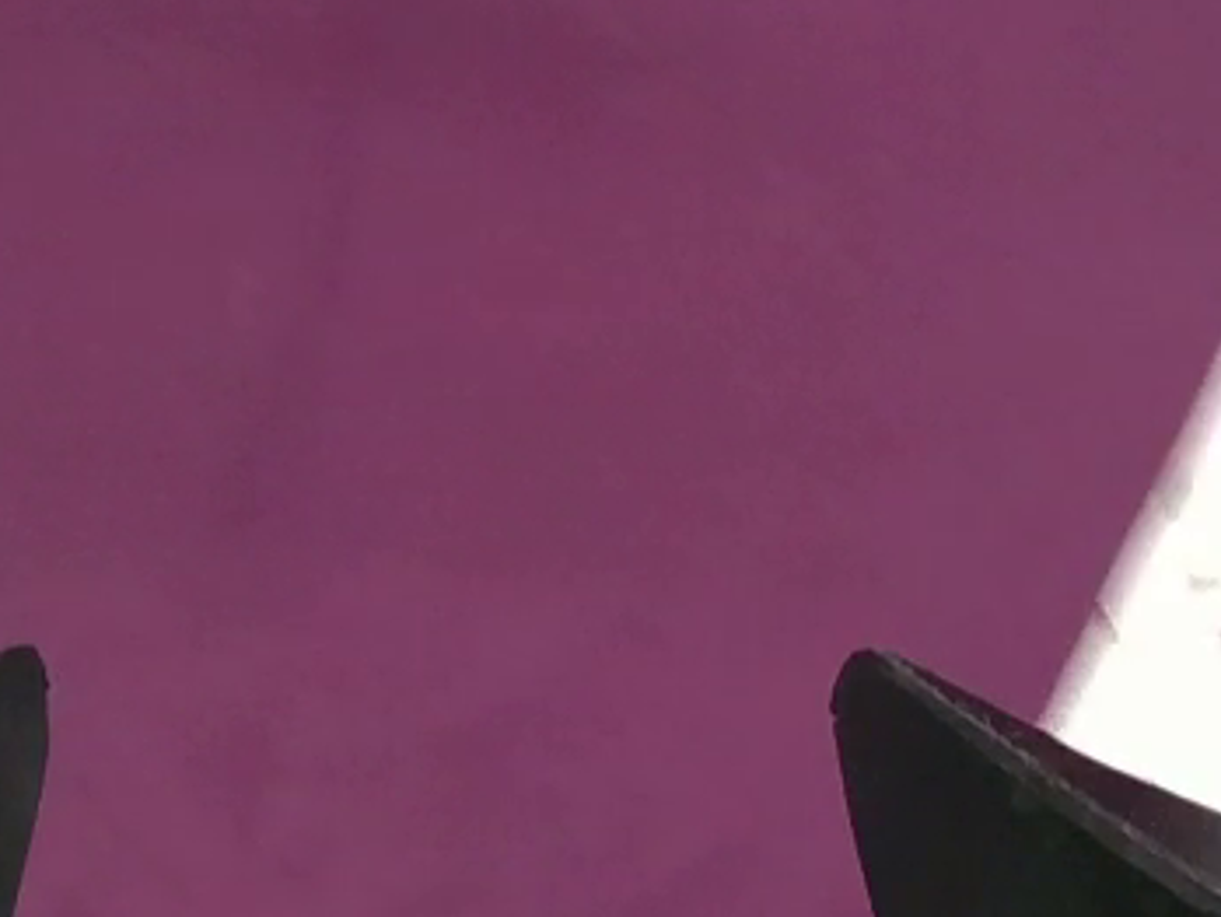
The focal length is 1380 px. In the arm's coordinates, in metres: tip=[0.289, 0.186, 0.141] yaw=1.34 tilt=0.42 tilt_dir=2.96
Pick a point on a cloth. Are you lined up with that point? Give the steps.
Cloth: pixel (449, 211)
Spot straight below the gripper: (460, 307)
Gap right in the picture ≈ -0.002 m
Gap up in the picture ≈ 0.019 m
Picture right, in the arm's axes = (cos(yaw), sin(yaw)) = (cos(1.34), sin(1.34)) = (0.229, 0.973)
Picture up, in the arm's axes = (-sin(yaw), cos(yaw)) = (-0.973, 0.229)
Move = gap right · picture right + gap up · picture up = -0.002 · (0.229, 0.973) + 0.019 · (-0.973, 0.229) = (-0.019, 0.002) m
New position = tip + move = (0.289, 0.186) + (-0.019, 0.002) = (0.270, 0.188) m
Distance to move = √((-0.019)² + 0.002²) = 0.019 m
Lined up (within 0.02 m)? 0.019 < 0.02, so yes
